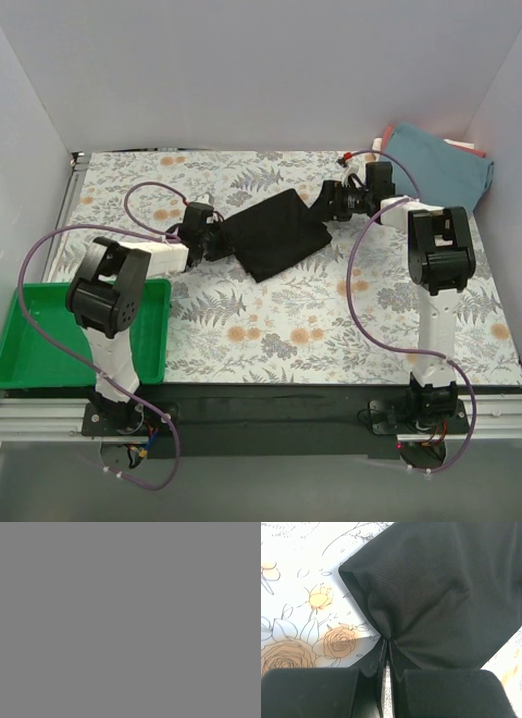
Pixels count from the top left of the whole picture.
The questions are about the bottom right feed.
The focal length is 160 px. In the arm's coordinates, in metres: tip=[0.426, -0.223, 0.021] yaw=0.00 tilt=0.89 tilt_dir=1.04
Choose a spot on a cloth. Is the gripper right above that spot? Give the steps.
Cloth: pixel (436, 591)
Spot straight below the gripper: (384, 639)
Error right in the image ~ 0.046 m
Error up in the image ~ 0.046 m
Image right, in the arm's axes = (cos(yaw), sin(yaw)) = (cos(0.00), sin(0.00)) = (1.000, 0.000)
Image up, in the arm's axes = (-sin(yaw), cos(yaw)) = (0.000, 1.000)
Move = error right * image right + error up * image up = 0.046 * (1.000, 0.000) + 0.046 * (0.000, 1.000) = (0.046, 0.046) m
Goal = tip + move = (0.426, -0.223) + (0.046, 0.046) = (0.472, -0.177) m
Length of the move = sqrt(0.046**2 + 0.046**2) = 0.065 m
Lined up (within 0.02 m)? 0.065 >= 0.02, so no
